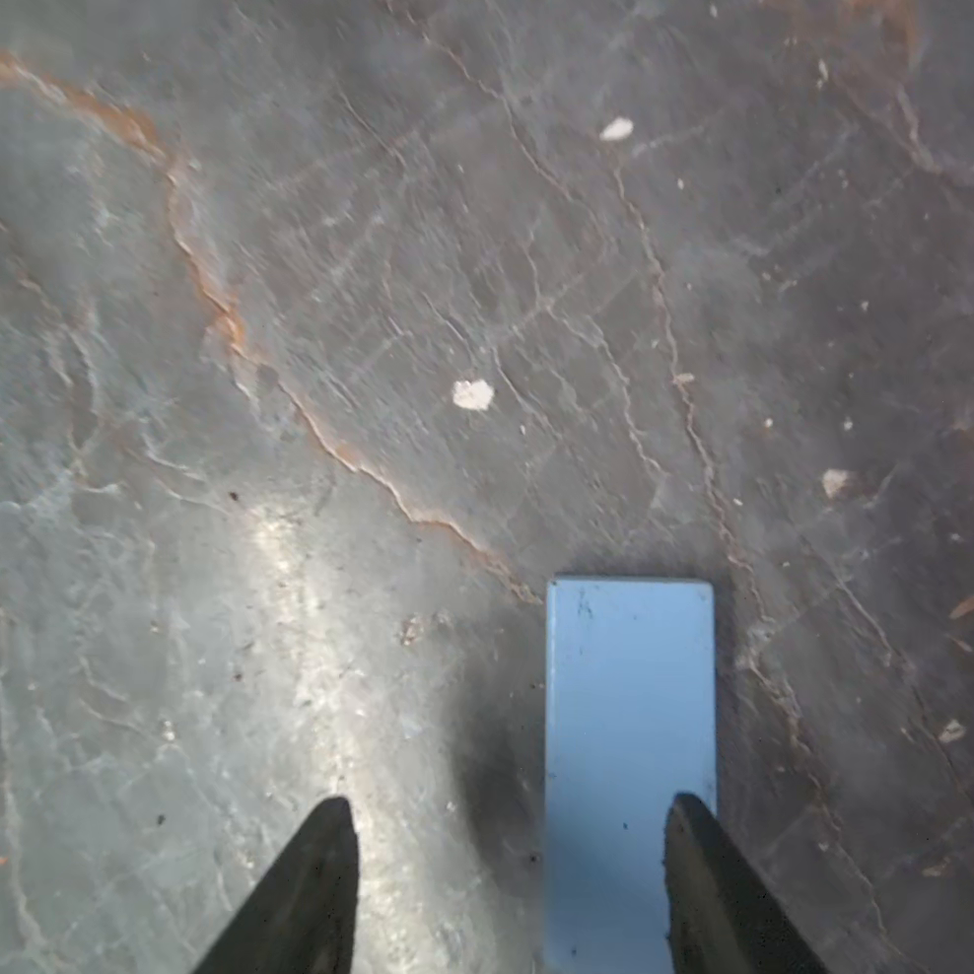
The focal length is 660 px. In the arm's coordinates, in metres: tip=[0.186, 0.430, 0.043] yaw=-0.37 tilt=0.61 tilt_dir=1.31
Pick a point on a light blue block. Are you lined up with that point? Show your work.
Light blue block: pixel (625, 720)
Going straight down, the gripper lands at: (529, 783)
Error right in the image ~ 0.017 m
Error up in the image ~ 0.014 m
Image right, in the arm's axes = (cos(yaw), sin(yaw)) = (cos(-0.37), sin(-0.37)) = (0.932, -0.362)
Image up, in the arm's axes = (-sin(yaw), cos(yaw)) = (0.362, 0.932)
Move = error right * image right + error up * image up = 0.017 * (0.932, -0.362) + 0.014 * (0.362, 0.932) = (0.021, 0.007) m
New position = tip + move = (0.186, 0.430) + (0.021, 0.007) = (0.207, 0.437) m
Distance to move = sqrt(0.021**2 + 0.007**2) = 0.022 m
Lined up (within 0.02 m)? 0.022 >= 0.02, so no
